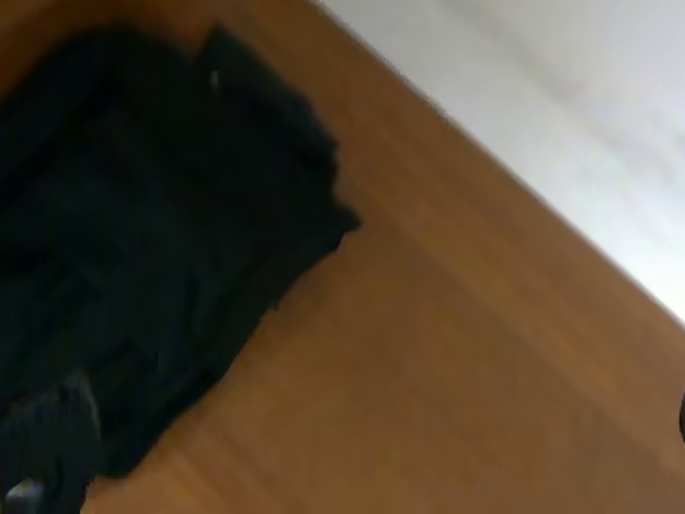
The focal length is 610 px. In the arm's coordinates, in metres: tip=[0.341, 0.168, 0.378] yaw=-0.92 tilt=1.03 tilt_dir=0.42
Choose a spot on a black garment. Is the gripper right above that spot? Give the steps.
Black garment: pixel (97, 244)
Going straight down, the gripper lands at: (187, 497)
Gap right in the picture ≈ -0.089 m
Gap up in the picture ≈ 0.147 m
Picture right, in the arm's axes = (cos(yaw), sin(yaw)) = (cos(-0.92), sin(-0.92)) = (0.606, -0.796)
Picture up, in the arm's axes = (-sin(yaw), cos(yaw)) = (0.796, 0.606)
Move = gap right · picture right + gap up · picture up = -0.089 · (0.606, -0.796) + 0.147 · (0.796, 0.606) = (0.063, 0.160) m
New position = tip + move = (0.341, 0.168) + (0.063, 0.160) = (0.404, 0.328) m
Distance to move = √(0.063² + 0.160²) = 0.172 m
Lined up (within 0.02 m)? 0.172 ≥ 0.02, so no
